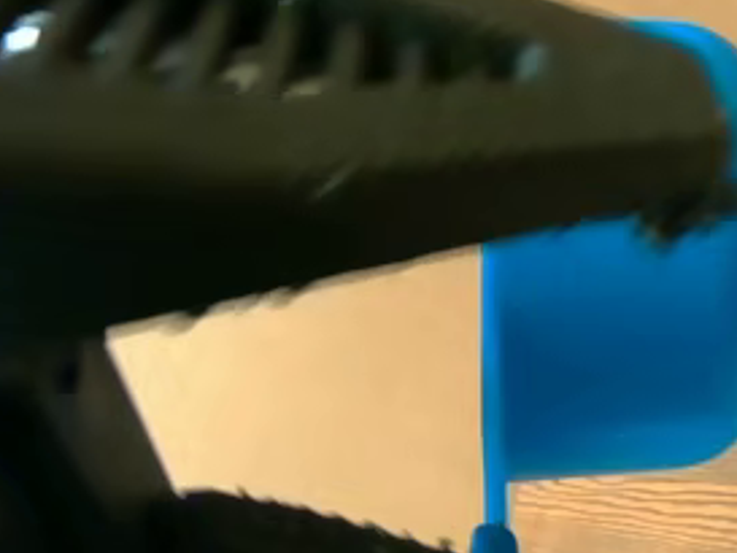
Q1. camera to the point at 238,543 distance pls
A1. 6.0 inches

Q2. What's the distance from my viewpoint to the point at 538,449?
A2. 4.3 inches

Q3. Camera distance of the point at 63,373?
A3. 4.9 inches

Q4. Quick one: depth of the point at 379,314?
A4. 35.6 inches

